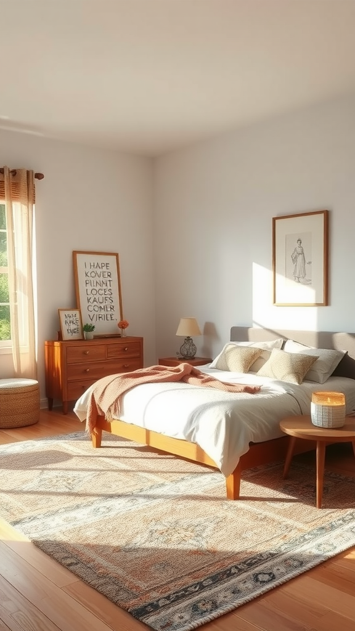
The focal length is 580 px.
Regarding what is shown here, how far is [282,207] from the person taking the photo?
18.0 feet

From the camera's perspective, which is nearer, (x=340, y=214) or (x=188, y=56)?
(x=188, y=56)

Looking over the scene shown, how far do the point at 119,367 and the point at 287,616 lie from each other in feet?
13.6

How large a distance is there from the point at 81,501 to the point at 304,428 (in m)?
1.38

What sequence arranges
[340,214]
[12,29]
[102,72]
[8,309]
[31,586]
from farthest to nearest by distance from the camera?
[8,309] > [340,214] > [102,72] > [12,29] > [31,586]

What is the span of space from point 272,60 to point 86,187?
2.86 metres

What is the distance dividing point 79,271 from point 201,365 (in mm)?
1721

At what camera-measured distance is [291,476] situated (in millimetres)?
3842

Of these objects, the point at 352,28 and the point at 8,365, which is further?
the point at 8,365

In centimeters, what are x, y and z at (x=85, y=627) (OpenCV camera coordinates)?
(-34, 115, 214)

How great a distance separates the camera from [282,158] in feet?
17.9

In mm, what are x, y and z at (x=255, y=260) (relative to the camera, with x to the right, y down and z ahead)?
(772, -547, 5758)

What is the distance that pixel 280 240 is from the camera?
18.0 ft

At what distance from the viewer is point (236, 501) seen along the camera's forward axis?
338 cm

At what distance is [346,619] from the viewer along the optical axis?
2.18 m

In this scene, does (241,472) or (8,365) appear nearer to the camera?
(241,472)

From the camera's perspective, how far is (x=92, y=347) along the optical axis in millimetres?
5945

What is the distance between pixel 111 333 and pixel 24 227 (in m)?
1.52

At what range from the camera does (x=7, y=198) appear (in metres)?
5.65

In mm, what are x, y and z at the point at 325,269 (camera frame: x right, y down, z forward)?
(1298, -402, 5090)

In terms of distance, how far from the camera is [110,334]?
6508mm

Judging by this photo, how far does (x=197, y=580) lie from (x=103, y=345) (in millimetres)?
3752

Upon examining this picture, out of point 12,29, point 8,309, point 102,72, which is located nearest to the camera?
point 12,29
